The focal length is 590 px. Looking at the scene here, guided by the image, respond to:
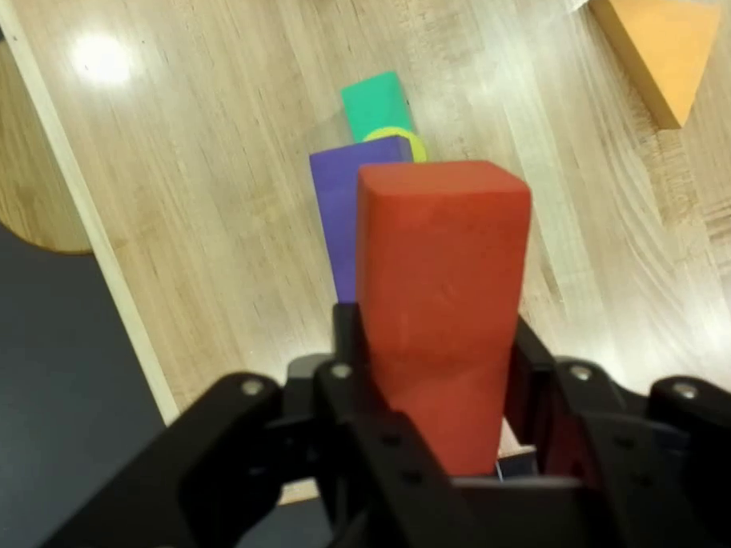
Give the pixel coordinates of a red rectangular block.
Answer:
(440, 262)

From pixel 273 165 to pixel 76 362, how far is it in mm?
1503

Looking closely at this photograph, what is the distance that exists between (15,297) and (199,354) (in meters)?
1.480

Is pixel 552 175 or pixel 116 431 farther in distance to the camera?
pixel 116 431

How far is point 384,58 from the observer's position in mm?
444

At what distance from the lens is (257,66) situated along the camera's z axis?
458mm

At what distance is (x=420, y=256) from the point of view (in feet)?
0.432

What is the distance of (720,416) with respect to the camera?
0.115 meters

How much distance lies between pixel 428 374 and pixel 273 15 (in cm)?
38.8

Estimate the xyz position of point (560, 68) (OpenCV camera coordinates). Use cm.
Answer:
(13.8, -14.6, 43.0)

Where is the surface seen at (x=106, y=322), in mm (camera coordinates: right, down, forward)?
(-756, 140, 1658)

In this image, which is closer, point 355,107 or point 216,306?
point 355,107

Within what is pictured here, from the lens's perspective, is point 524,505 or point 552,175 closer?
point 524,505

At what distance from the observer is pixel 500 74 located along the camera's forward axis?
1.430ft

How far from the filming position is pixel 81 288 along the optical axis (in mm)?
1647

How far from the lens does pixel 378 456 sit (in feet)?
0.298

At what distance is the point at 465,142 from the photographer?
17.66 inches

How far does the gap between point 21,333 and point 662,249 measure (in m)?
1.796

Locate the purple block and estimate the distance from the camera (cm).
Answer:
[331,205], 23.9 cm
